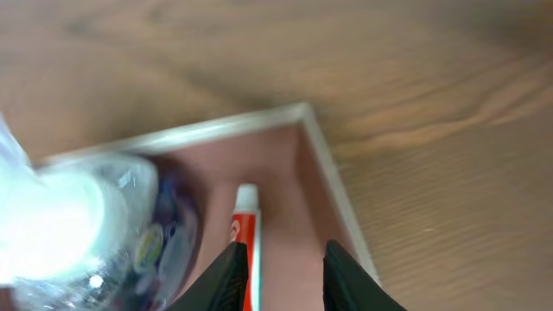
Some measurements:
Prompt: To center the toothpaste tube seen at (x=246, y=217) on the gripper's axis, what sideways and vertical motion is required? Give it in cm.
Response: 2.3 cm left; 5.8 cm down

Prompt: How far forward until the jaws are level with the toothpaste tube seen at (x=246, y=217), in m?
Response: about 0.093 m

